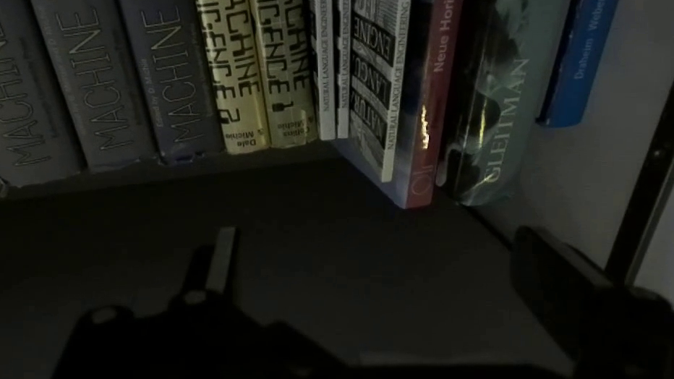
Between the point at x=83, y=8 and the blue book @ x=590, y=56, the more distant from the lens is the blue book @ x=590, y=56.
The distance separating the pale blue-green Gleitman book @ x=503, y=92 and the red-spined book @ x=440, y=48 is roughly 1.5 in.
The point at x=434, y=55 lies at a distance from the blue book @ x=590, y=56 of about 3.9 in.
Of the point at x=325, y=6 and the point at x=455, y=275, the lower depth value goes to the point at x=325, y=6.
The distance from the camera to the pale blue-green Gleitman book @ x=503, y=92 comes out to 10.0 in.
